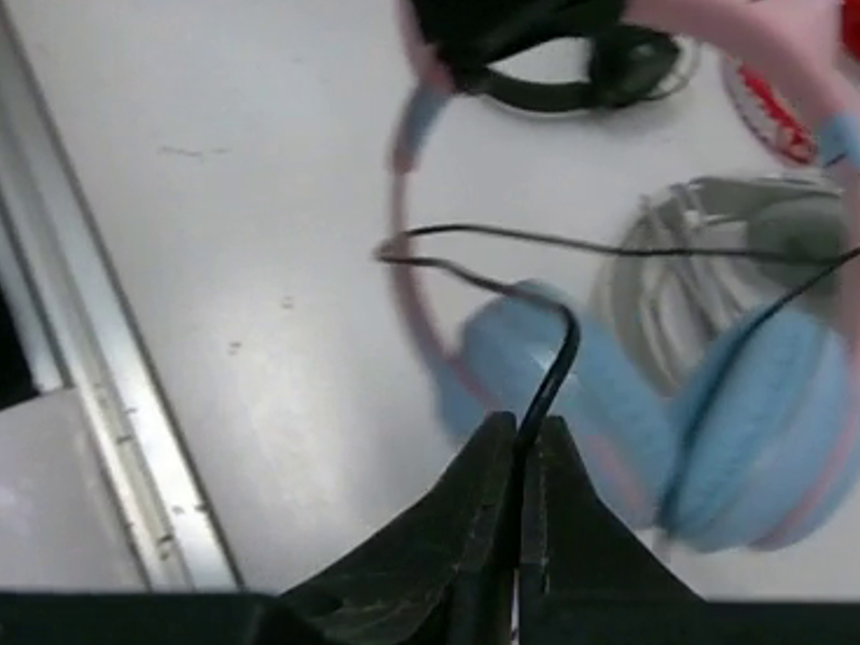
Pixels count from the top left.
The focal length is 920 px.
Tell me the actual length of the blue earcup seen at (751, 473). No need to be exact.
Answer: 3 inches.
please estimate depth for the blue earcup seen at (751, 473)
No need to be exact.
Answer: 12 inches.
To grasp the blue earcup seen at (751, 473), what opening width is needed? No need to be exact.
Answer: 2 inches.
